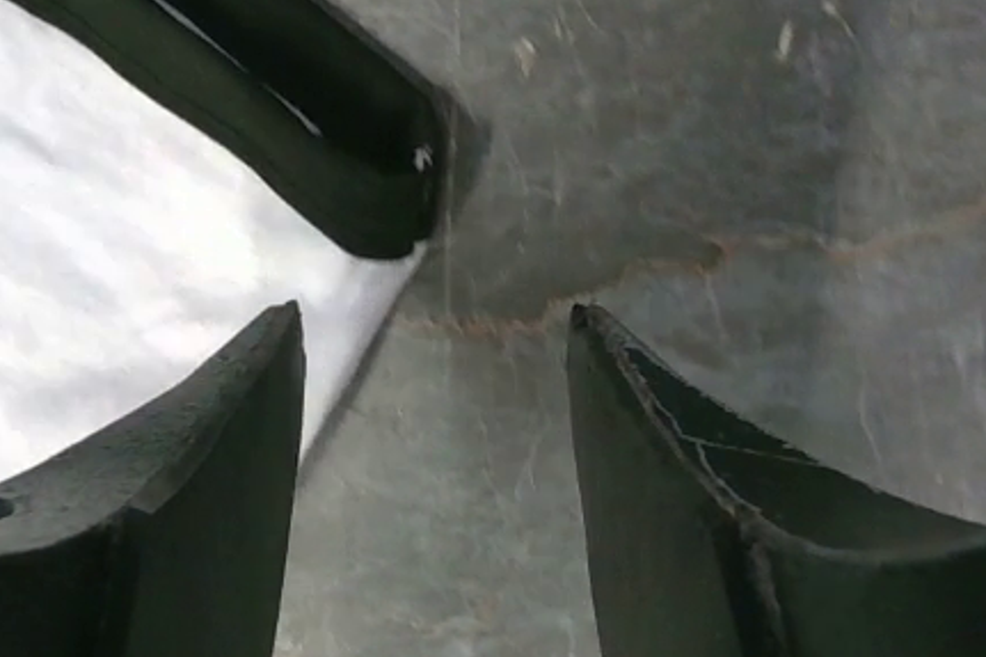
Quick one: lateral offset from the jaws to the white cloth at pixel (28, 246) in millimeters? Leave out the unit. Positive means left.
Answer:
77
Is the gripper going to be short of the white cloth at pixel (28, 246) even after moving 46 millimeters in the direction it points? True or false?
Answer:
false
